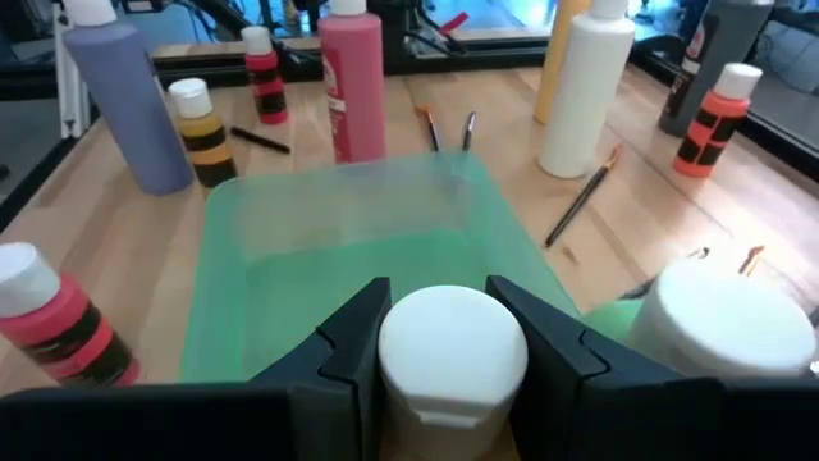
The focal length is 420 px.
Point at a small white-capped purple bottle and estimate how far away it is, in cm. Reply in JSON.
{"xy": [104, 42], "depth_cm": 29.1}
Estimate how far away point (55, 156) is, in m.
0.426
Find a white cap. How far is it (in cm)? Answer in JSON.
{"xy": [30, 279], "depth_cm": 17.7}
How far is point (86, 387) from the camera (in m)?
0.222
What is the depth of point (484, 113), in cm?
49.8
